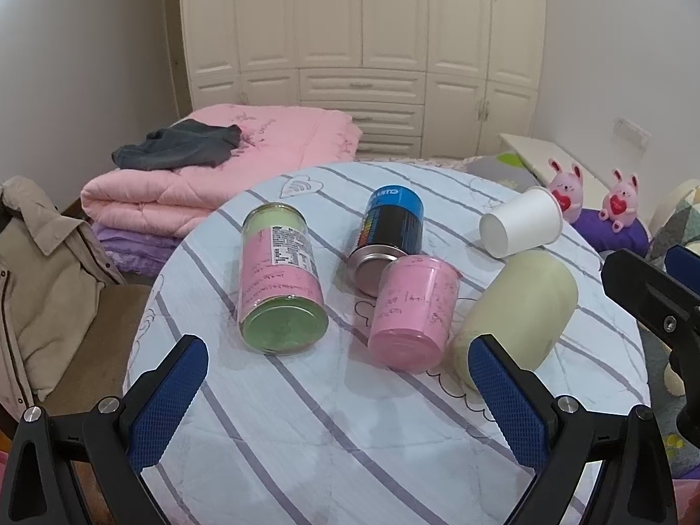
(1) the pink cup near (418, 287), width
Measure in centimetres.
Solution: 5.4
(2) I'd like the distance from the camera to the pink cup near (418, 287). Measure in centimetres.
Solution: 21.0
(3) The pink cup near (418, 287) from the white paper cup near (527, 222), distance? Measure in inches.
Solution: 6.9
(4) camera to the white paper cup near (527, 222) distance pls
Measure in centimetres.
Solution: 29.2
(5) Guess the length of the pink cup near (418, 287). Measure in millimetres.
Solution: 84
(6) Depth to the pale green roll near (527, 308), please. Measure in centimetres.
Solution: 18.2
